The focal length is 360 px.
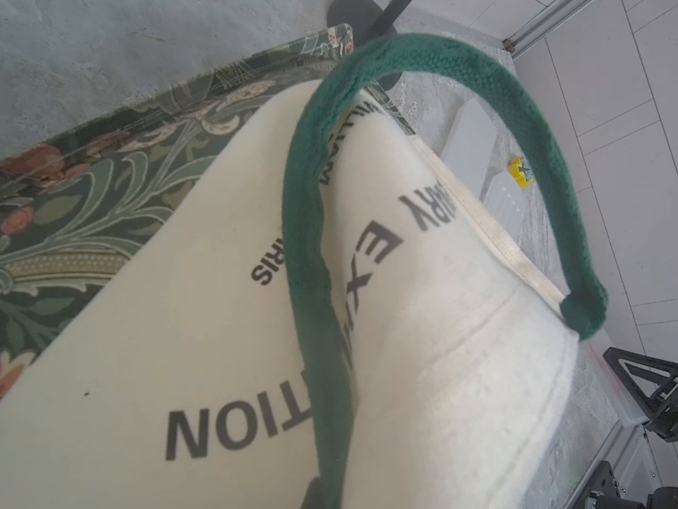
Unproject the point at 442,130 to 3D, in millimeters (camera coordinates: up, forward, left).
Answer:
(166, 533, -151)

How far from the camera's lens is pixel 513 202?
60.5 cm

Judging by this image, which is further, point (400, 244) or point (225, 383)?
point (225, 383)

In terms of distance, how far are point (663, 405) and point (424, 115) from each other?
433mm

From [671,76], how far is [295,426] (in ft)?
2.79

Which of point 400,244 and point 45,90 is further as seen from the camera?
point 45,90

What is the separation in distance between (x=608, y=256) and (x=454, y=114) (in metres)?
0.48

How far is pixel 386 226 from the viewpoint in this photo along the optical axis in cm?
8.6

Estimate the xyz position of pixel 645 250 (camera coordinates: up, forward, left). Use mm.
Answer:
(5, 697, -604)

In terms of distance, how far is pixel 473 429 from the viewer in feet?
0.19

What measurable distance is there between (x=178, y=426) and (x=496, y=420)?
9.8 cm

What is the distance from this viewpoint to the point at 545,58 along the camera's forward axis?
781 mm

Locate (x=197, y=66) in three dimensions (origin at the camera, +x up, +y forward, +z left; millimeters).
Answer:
(152, 328, 123)

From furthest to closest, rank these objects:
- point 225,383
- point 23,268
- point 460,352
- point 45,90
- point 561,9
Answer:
point 561,9
point 45,90
point 23,268
point 225,383
point 460,352

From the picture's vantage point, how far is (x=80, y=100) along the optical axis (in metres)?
0.27

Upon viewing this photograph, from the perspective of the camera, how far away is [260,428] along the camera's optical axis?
4.21 inches

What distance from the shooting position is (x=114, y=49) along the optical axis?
29.0cm

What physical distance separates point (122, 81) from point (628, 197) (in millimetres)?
845

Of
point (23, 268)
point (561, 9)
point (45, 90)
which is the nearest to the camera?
point (23, 268)

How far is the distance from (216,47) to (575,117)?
73.4cm

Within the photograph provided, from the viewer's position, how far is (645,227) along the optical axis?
2.266ft

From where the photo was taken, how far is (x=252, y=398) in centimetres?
11.2

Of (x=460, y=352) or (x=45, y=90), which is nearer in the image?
(x=460, y=352)
